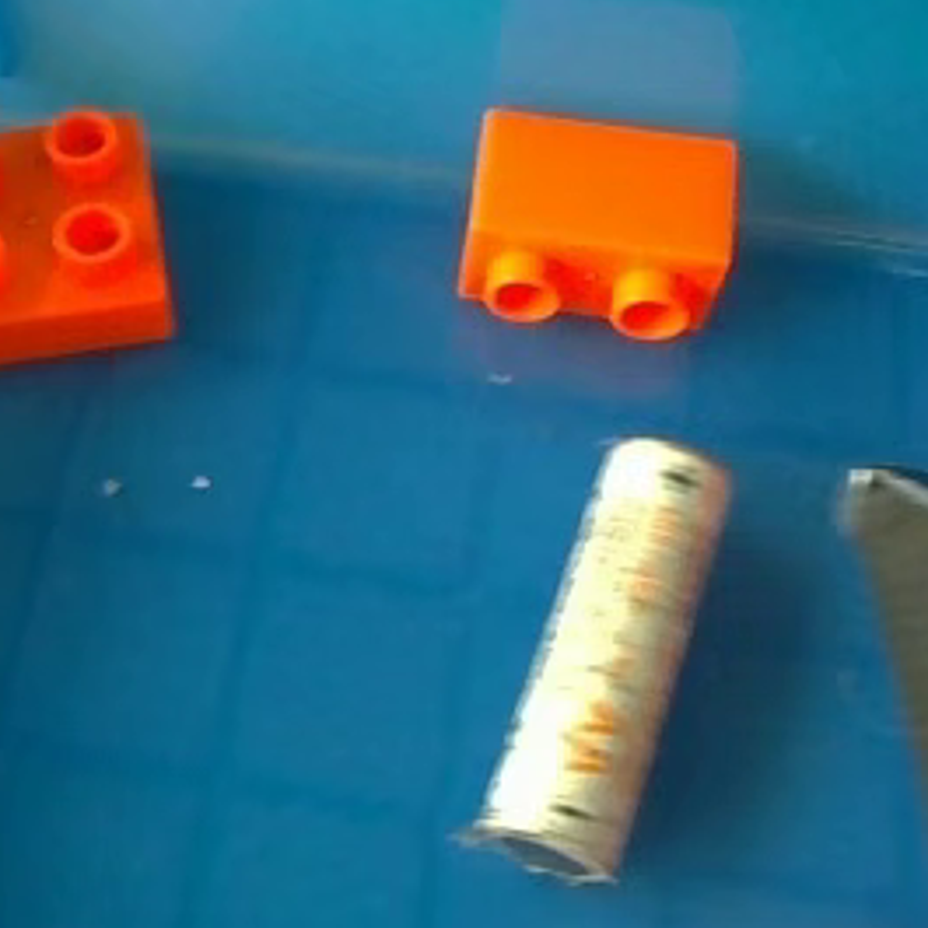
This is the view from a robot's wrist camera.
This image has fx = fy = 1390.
The estimated width of the battery is 0.015 m.
The longest side of the battery is approximately 0.050 m.
